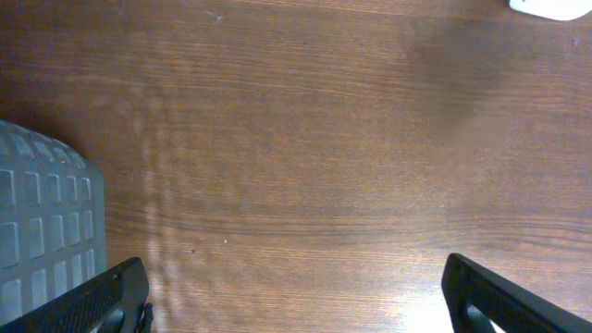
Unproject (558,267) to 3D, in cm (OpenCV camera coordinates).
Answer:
(30.5, 11.8, 34.8)

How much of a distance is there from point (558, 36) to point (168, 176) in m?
0.497

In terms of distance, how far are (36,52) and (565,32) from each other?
631 millimetres

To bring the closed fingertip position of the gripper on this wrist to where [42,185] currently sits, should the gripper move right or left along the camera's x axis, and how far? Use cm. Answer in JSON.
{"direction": "left", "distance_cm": 18.7}

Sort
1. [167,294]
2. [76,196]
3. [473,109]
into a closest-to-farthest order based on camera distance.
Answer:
[76,196] → [167,294] → [473,109]

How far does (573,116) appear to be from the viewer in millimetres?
361

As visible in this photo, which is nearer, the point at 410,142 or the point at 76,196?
the point at 76,196

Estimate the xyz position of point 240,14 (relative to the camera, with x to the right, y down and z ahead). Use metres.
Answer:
(-0.066, -0.180, 0.353)

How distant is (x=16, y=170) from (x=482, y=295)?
261 millimetres

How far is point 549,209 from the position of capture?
0.352 m

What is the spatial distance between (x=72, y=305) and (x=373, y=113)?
13.00 inches

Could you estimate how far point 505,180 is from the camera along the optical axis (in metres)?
0.352

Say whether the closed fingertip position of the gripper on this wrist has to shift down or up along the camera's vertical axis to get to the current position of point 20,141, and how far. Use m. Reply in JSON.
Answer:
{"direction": "up", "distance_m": 0.052}

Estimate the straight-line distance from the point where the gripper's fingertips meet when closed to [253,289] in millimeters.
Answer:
262

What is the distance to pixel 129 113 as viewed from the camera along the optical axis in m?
0.339

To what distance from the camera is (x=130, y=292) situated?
0.289 ft

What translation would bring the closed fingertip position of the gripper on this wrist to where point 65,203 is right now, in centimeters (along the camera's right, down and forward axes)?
(-19.3, -0.4, 15.3)

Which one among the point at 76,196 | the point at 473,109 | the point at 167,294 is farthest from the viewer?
the point at 473,109

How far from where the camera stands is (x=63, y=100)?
1.105ft

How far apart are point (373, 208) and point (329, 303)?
117 millimetres

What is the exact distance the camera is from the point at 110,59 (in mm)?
343

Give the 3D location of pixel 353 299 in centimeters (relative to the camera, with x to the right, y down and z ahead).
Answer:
(6.4, 14.8, 33.6)

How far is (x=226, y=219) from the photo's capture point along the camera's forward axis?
1.102 feet

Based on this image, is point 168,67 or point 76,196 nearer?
point 76,196

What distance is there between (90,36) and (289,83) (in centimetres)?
23.7

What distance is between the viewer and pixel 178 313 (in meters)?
0.327
